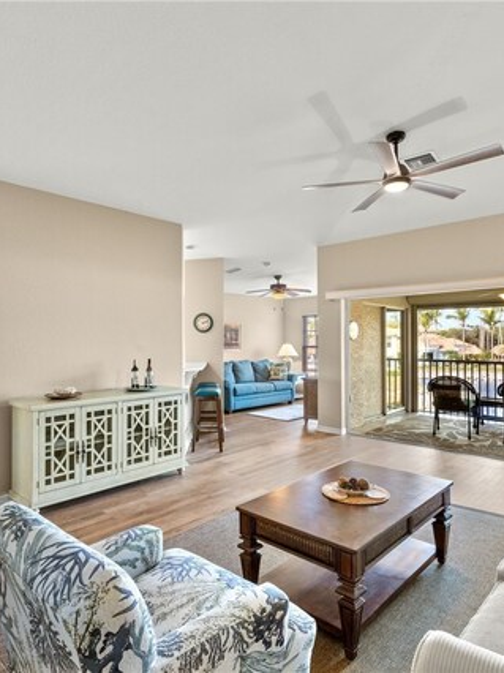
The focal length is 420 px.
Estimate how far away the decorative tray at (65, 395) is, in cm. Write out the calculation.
Edges: (44, 395), (81, 394)
Physical size ≈ 31.9 cm
Size in pixels = √((81 − 44)² + (395 − 394)²) = 37 px
Depth = focal length × physical size ÷ size in pixels = 420 × 31.9 ÷ 37 = 362.1 cm
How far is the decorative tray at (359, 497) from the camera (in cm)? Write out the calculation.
Edges: (321, 491), (390, 496)
Physical size ≈ 38.2 cm
Size in pixels = √((390 − 321)² + (496 − 491)²) = 69 px
Depth = focal length × physical size ÷ size in pixels = 420 × 38.2 ÷ 69 = 232.5 cm
